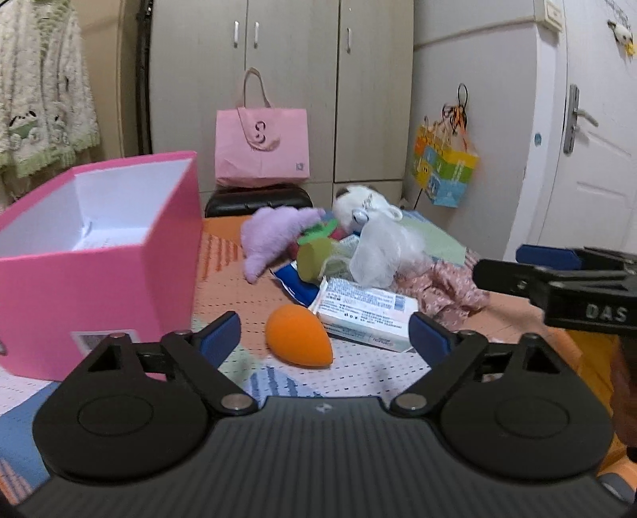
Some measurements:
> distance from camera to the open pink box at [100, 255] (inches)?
~4.6in
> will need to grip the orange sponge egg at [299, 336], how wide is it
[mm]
~44mm
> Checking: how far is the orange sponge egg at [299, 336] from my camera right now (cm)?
~19.3cm
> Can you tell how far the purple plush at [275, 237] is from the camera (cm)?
~30.3cm
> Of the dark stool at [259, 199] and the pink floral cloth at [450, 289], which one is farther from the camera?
The dark stool
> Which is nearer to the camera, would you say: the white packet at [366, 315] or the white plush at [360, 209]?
The white packet
